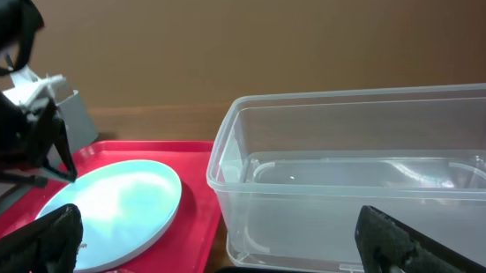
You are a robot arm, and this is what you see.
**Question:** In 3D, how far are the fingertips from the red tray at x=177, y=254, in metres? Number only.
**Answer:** 0.234

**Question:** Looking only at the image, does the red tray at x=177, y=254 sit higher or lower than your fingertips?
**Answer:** lower

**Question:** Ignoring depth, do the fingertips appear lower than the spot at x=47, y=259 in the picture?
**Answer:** no

